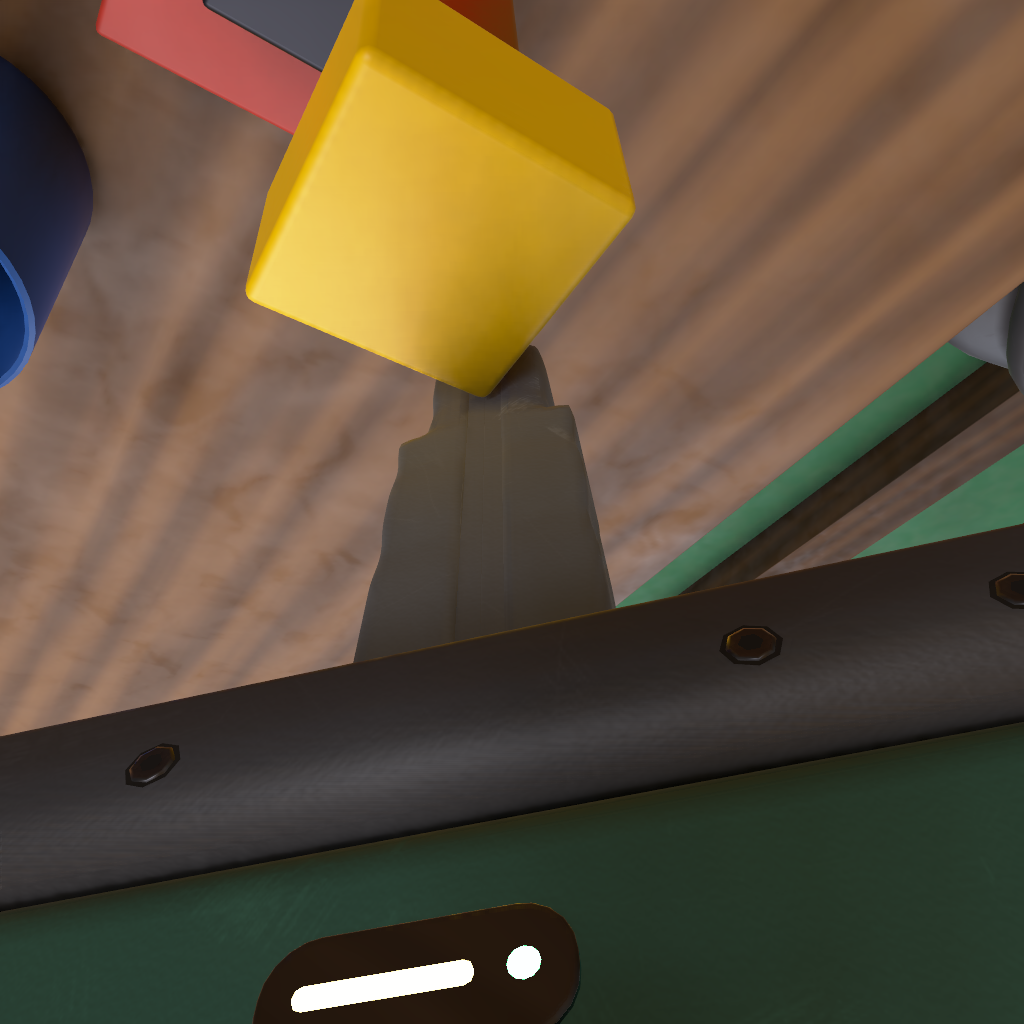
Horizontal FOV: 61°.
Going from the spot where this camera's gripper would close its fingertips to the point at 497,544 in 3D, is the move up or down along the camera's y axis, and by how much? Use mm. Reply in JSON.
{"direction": "down", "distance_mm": 27}

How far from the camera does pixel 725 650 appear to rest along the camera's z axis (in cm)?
6.9

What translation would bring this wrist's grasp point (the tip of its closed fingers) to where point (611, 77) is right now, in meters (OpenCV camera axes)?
(0.034, -0.116, 0.094)

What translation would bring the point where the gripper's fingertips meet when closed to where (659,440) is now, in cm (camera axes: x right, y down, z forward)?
(7.2, -1.1, 22.6)

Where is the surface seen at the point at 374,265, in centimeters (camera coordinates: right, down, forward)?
(-2.0, -3.7, 13.0)

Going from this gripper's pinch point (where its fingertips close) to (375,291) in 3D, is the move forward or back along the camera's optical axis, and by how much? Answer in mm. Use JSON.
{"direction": "back", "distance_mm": 50}

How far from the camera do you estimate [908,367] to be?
1.253 ft

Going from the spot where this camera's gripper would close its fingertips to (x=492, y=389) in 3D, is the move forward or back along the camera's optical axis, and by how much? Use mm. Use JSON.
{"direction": "back", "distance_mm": 33}

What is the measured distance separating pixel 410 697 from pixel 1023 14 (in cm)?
30.8

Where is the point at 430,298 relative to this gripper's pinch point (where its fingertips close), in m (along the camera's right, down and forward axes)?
(-0.010, -0.010, -0.049)

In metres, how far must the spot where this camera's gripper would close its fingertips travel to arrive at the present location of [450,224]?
0.062

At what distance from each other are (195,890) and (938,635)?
56 millimetres

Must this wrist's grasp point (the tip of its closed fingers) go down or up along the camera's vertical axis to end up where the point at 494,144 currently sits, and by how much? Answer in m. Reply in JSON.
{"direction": "up", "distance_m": 0.026}

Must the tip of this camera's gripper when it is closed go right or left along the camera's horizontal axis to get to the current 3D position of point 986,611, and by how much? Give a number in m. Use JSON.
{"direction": "right", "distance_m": 0.038}

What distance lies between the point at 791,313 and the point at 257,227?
0.690 ft

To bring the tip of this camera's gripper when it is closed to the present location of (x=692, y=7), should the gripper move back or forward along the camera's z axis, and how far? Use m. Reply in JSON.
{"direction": "forward", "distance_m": 0.079}

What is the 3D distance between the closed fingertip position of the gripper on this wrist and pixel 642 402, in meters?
0.217

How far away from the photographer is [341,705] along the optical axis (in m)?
0.074

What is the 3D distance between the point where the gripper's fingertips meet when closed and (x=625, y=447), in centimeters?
23.5

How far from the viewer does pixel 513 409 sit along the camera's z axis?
0.146 meters
